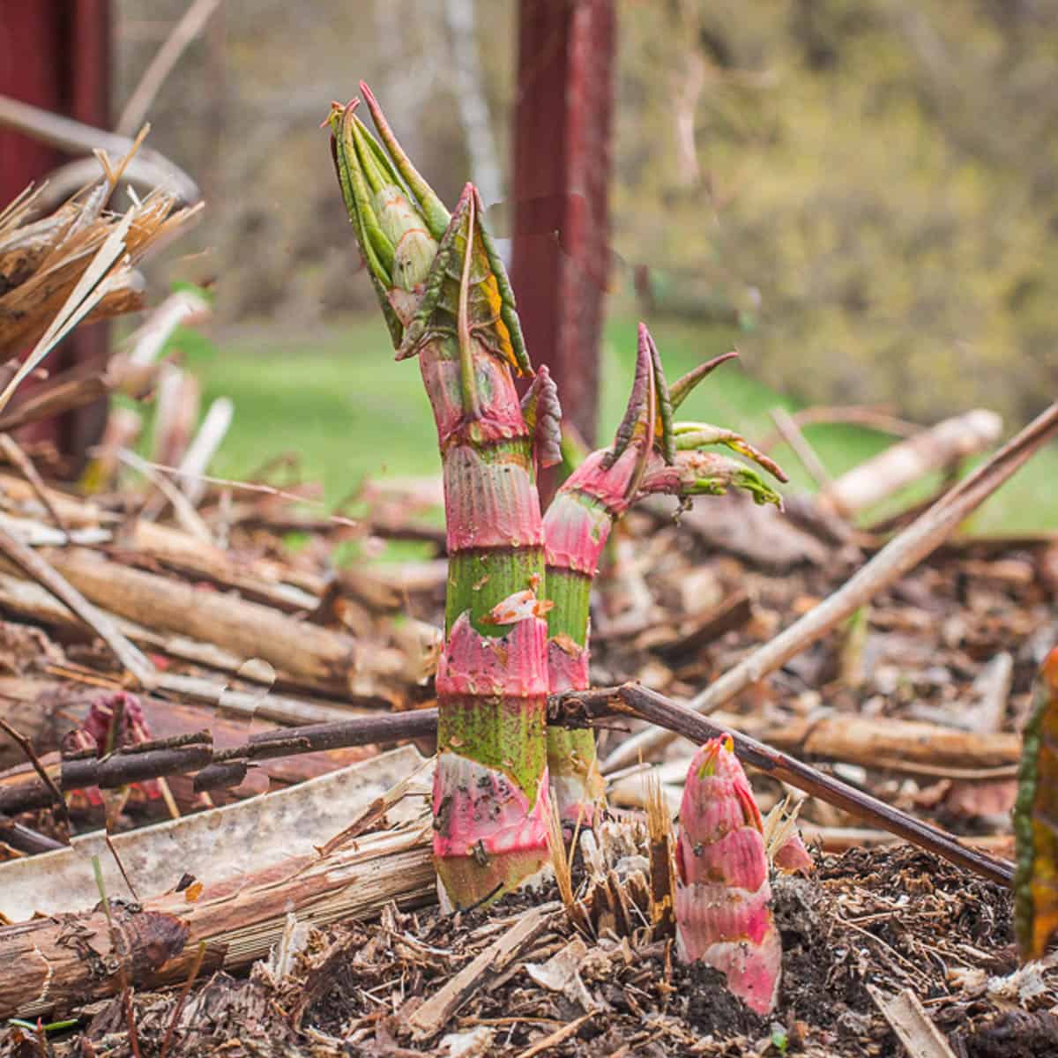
<question>For a two-finger grasp, how wide is the small pink sprout, in centimetres? Number only.</question>
<answer>2.1</answer>
<question>Give the true size of the small pink sprout along its longest axis. (in centimetres) Number only.</question>
<answer>6.2</answer>
<question>The wood chip at [480, 972], length end to end, in centimetres? Number only.</question>
<answer>4.7</answer>
<question>Could you work out the distance between the thin stick on ground at [779, 769] and the wood chip at [480, 972], in centimetres? Number only.</question>
<answer>8.8</answer>
<question>So how long's the striped stem segment at [482, 510], in centimetres? Number only.</question>
<answer>19.8</answer>
<question>Tell me the distance from the camera to the striped stem segment at [482, 510]. (in centimetres) Number only.</question>
<answer>45.9</answer>
